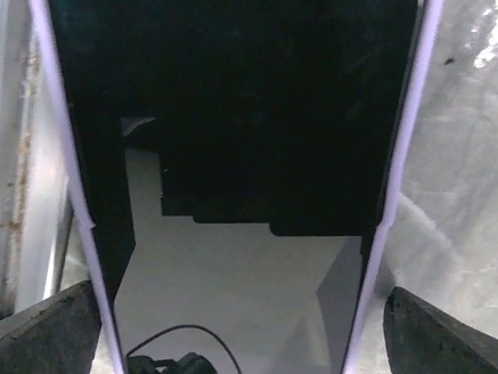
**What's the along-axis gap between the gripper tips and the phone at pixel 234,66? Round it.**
1 cm or so.

